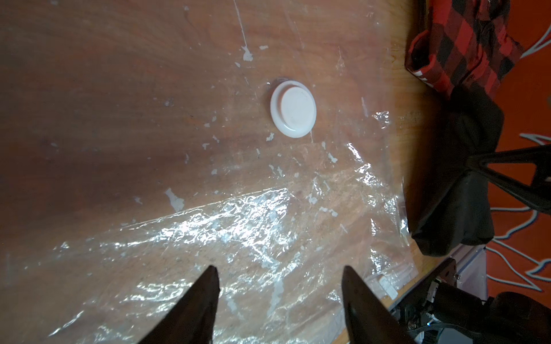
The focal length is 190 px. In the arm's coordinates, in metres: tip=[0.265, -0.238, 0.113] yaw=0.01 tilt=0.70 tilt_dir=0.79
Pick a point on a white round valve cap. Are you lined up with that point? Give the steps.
White round valve cap: at (293, 110)
Spot straight below the gripper: (224, 226)
Gap right in the image ≈ 0.069 m
Gap up in the image ≈ 0.105 m
Image right, in the arm's axes = (cos(yaw), sin(yaw)) = (cos(0.01), sin(0.01)) = (1.000, 0.010)
Image up, in the arm's axes = (-sin(yaw), cos(yaw)) = (-0.010, 1.000)
Move = gap right × image right + gap up × image up = 0.069 × (1.000, 0.010) + 0.105 × (-0.010, 1.000) = (0.068, 0.106) m
Target = tip + move = (0.265, -0.238) + (0.068, 0.106) = (0.333, -0.132) m
Length of the move = √(0.068² + 0.106²) = 0.126 m
Lined up (within 0.02 m)? 0.126 ≥ 0.02, so no
